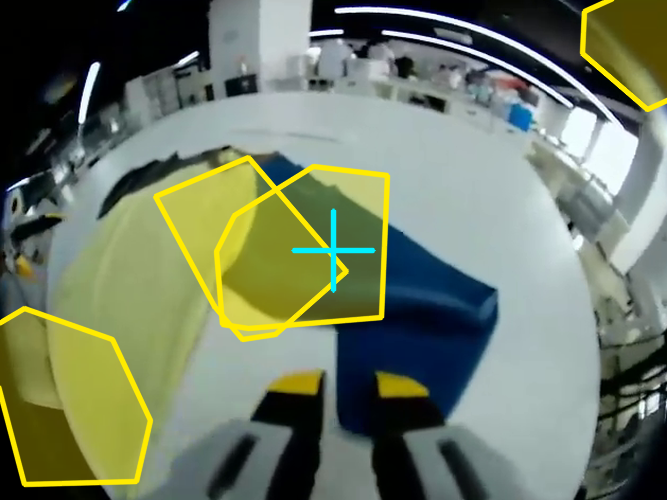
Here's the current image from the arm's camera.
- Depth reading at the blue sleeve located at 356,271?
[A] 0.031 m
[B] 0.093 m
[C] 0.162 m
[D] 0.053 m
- C
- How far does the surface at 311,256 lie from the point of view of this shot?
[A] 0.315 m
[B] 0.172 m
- B
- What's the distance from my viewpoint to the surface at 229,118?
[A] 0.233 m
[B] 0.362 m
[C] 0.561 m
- C
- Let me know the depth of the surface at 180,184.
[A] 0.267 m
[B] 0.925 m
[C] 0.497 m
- A
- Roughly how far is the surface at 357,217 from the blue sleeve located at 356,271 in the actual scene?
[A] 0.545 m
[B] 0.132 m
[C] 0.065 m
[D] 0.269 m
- C
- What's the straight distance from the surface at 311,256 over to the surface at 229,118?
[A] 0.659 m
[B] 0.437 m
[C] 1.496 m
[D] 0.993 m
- A
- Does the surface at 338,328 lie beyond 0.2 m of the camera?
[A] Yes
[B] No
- B
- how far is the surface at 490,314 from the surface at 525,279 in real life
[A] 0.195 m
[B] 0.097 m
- B
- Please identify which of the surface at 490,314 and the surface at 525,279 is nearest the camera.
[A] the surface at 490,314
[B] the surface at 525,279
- A
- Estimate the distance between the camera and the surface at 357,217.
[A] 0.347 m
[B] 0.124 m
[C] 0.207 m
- C
